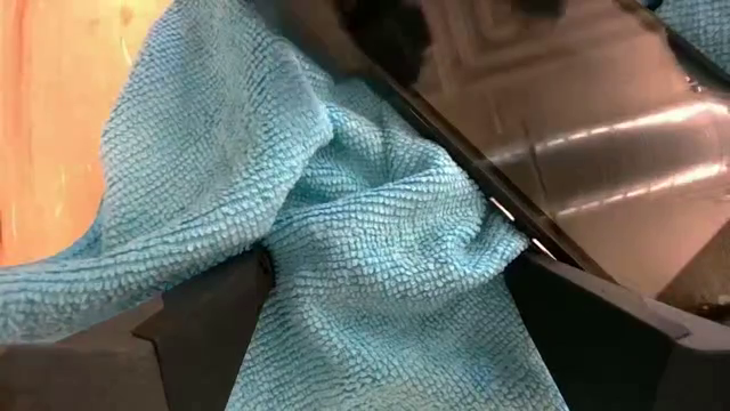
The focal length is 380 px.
Input: From the wrist camera, does the wrinkled turquoise microfiber cloth located at (257, 152) show up left or right of the gripper?
Output: left
